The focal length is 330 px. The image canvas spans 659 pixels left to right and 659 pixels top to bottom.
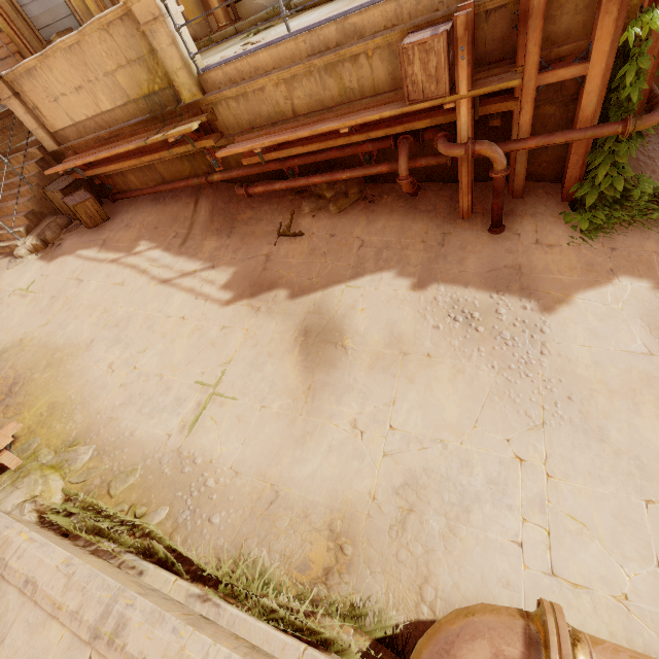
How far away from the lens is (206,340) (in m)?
5.46

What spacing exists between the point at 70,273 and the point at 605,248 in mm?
9869

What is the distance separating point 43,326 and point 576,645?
8.54 meters

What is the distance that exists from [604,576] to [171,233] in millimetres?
8478

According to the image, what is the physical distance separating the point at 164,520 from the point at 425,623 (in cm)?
283

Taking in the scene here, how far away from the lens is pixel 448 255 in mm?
5254

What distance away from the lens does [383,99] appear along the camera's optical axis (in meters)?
4.95

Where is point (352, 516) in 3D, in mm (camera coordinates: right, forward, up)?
(243, 3455, -1960)

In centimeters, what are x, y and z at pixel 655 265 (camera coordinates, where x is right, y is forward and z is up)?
(438, 443, 86)

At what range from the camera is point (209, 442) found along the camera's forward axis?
14.1ft

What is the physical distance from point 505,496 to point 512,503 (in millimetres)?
77

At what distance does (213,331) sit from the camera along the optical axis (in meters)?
5.55

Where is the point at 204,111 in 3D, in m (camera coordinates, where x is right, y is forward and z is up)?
(-2.31, 6.09, 4.03)

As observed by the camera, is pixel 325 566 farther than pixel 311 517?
No

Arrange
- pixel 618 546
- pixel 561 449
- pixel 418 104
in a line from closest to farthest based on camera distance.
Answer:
pixel 618 546
pixel 561 449
pixel 418 104

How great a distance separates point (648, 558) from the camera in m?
2.89

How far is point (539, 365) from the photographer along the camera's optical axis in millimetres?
4070

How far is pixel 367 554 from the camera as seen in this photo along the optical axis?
10.5 ft

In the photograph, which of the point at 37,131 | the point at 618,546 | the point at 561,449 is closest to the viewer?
the point at 618,546

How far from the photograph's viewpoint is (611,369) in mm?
3865

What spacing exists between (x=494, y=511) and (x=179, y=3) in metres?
16.1

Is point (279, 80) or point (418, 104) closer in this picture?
point (418, 104)

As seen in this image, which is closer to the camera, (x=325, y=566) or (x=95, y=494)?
(x=325, y=566)
